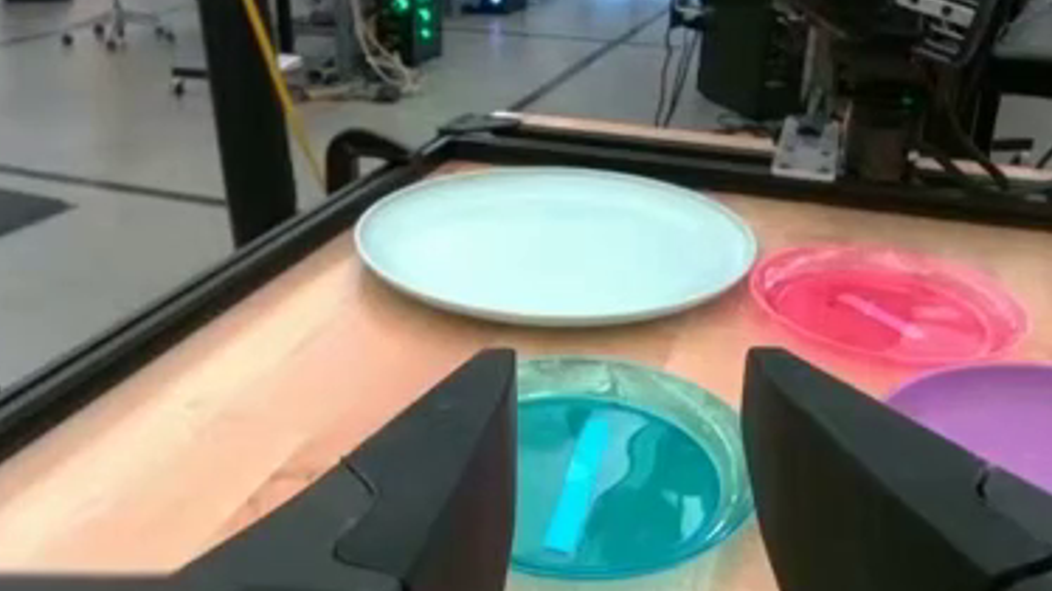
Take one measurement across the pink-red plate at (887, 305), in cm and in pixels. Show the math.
Real span ≈ 16.0 cm
Edges: (751, 277), (1024, 332)
Apparent span = sqrt((1024 - 751)^2 + (332 - 277)^2) = 278 px
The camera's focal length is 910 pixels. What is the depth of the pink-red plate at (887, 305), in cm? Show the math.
Distance from the camera = focal length * real span / apparent span = 910 * 16.0 / 278 = 52.4 cm
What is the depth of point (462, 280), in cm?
57.5
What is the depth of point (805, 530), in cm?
8.8
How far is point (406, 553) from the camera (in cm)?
6.0
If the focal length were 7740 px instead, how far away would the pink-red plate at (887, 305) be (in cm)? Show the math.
Distance from the camera = focal length * real span / apparent span = 7740 * 16.0 / 278 = 445.5 cm
